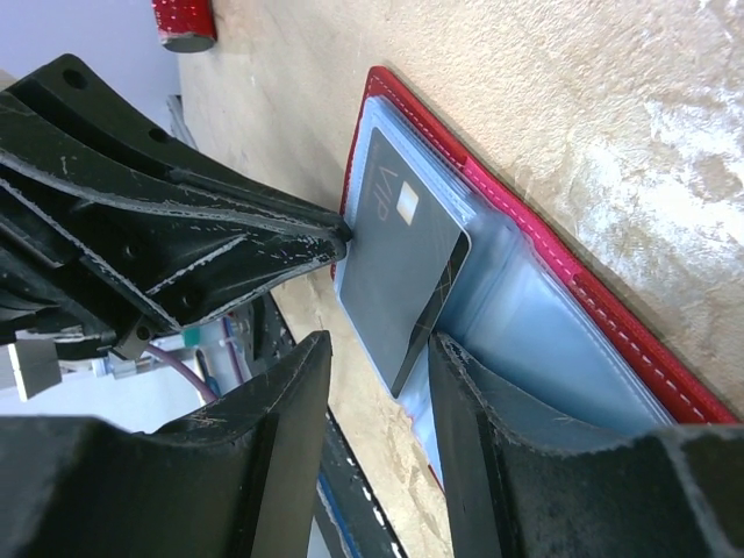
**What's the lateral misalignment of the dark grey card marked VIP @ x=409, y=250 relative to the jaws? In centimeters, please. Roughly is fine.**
1 to the right

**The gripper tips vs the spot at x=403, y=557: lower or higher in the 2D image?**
higher

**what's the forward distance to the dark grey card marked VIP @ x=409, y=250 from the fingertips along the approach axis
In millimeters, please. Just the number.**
16

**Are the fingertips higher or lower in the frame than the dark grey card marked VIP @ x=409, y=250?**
lower

